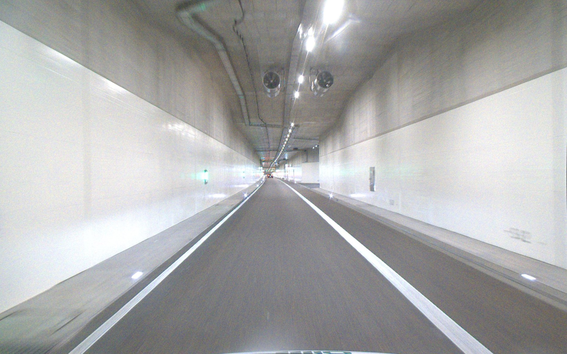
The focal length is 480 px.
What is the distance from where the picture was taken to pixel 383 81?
788 inches

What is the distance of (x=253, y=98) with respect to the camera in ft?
95.7

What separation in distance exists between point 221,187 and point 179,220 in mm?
11180

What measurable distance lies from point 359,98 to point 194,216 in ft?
41.7

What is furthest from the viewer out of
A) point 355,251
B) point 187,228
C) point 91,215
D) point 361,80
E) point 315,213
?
point 361,80

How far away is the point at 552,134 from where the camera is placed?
7.92m

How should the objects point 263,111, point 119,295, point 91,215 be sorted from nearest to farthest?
point 119,295
point 91,215
point 263,111

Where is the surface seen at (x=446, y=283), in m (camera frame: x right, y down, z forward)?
(2.19, 1.45, 6.58)

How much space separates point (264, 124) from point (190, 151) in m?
19.8

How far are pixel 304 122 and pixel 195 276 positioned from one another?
29.2 m

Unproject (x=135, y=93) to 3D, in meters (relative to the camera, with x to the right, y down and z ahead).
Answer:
(-3.21, -1.61, 10.03)

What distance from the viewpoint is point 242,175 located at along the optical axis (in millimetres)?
42834

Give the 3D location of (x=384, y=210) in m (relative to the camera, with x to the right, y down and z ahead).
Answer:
(3.70, 1.33, 18.24)

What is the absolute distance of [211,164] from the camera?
21434mm

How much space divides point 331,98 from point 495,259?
2226 centimetres

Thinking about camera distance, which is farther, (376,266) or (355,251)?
(355,251)

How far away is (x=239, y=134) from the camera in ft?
130

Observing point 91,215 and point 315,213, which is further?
point 315,213

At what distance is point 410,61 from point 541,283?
10.8 metres

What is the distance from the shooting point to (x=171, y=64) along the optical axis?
45.2 ft

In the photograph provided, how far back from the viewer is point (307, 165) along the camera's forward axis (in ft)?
246

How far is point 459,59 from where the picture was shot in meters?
11.8

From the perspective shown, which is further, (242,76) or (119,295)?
(242,76)
